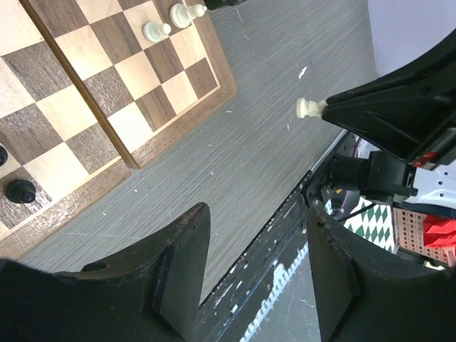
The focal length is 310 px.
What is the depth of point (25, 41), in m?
0.194
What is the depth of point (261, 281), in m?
0.463
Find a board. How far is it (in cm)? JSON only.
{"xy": [26, 113], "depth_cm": 19.9}
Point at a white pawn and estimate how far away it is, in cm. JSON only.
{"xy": [183, 13], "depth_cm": 27.1}
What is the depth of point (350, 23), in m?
0.577
